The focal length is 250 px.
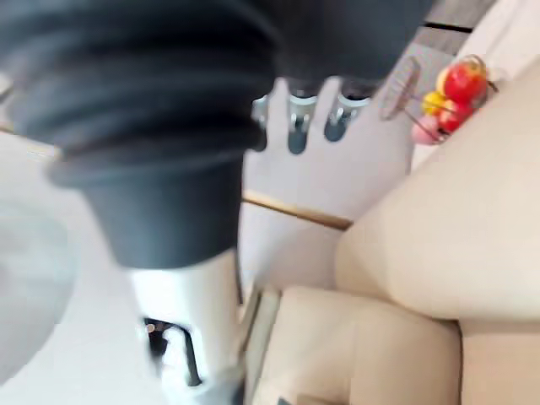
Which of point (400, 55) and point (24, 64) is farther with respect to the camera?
point (400, 55)

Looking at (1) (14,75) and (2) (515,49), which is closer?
(1) (14,75)

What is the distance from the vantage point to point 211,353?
0.242 m

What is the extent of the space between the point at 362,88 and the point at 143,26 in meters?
0.126

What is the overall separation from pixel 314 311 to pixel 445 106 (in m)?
0.621

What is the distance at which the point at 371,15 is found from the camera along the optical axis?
0.120 m

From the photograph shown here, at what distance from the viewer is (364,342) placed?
0.467 meters

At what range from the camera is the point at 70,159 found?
0.283 ft

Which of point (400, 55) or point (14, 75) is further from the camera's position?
point (400, 55)

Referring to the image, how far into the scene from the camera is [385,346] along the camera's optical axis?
453mm

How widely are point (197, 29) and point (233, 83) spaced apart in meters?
0.020

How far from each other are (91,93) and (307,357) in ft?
1.816

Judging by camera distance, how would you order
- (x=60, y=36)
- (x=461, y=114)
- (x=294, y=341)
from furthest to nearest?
(x=461, y=114) → (x=294, y=341) → (x=60, y=36)

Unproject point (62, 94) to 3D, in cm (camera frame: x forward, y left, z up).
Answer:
(7.0, 5.5, 3.2)

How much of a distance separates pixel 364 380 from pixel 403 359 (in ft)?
0.250

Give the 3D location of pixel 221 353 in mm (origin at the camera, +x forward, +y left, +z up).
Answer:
(248, 40, -138)

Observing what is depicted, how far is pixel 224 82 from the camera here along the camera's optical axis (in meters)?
0.095

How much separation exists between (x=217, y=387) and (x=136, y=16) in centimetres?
30.0

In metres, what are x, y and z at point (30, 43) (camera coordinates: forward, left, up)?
(0.063, 0.058, 0.043)

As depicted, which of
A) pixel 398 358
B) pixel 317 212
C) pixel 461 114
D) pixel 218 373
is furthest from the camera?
pixel 317 212

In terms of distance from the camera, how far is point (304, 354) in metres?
0.507

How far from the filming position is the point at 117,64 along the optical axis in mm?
67

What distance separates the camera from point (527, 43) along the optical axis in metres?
0.515
